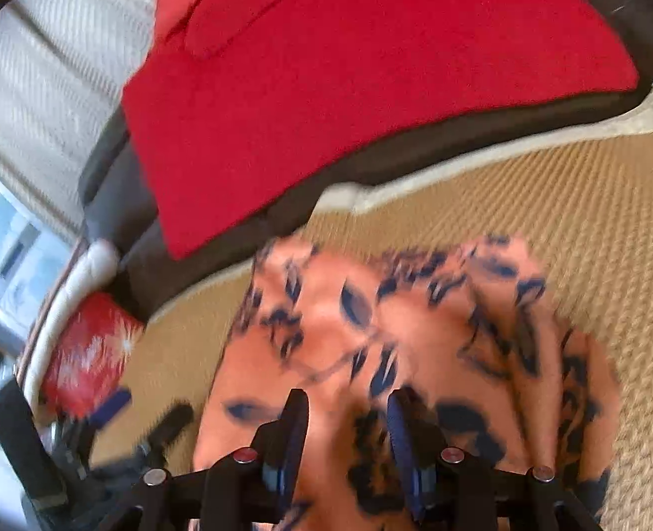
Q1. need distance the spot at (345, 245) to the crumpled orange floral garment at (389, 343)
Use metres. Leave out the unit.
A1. 0.204

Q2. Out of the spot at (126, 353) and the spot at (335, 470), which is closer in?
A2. spot at (335, 470)

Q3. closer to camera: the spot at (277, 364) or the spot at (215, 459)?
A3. spot at (215, 459)

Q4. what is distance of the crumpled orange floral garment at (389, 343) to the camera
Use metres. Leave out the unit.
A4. 0.139

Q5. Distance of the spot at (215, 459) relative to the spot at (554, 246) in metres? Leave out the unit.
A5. 0.253

